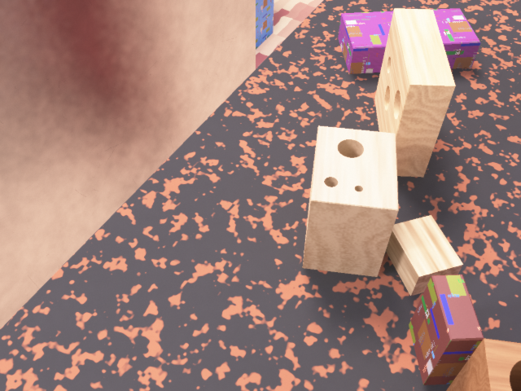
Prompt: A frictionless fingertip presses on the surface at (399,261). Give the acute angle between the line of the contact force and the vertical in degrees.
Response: 90 degrees.

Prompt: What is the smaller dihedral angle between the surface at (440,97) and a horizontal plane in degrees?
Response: 90 degrees.

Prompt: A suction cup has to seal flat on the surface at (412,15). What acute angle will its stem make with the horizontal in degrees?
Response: 90 degrees.

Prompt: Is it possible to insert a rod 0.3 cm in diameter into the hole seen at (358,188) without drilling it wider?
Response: Yes.

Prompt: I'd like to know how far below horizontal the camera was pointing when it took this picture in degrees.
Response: 50 degrees.

